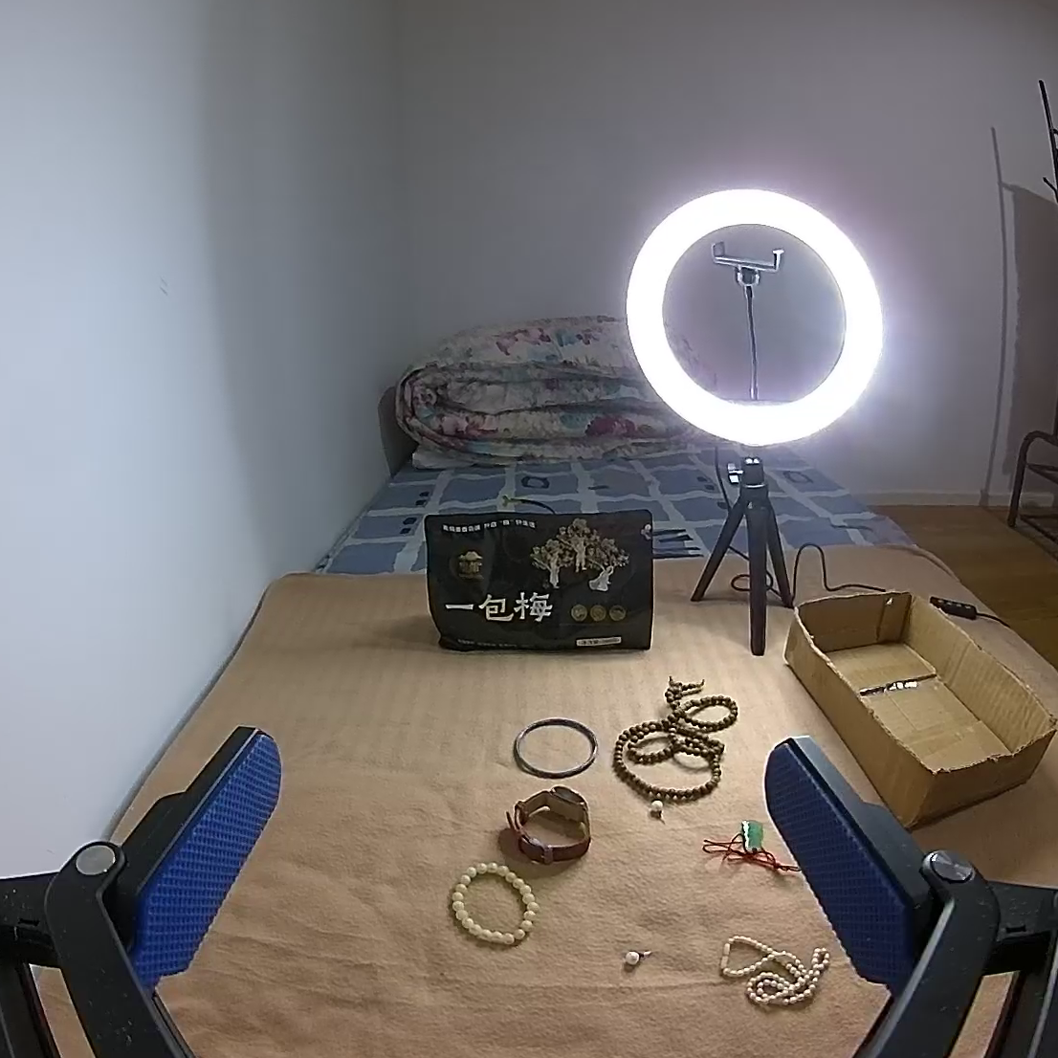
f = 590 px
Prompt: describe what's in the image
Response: A gripper's two jaws reach over a bed where jewelry, a watch, a printed bag and an open cardboard box are laid out near a lit ring light on a tripod.

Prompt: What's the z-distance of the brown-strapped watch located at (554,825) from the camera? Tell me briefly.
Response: Looks like 0.413 metres.

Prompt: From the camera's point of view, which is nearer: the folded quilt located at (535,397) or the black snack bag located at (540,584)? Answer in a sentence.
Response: The black snack bag is closest.

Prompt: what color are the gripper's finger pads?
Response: The finger pads are blue.

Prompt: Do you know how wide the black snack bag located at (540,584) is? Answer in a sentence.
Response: It's about 0.147 metres across.

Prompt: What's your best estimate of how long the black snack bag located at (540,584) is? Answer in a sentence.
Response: I'd guess 0.237 metres.

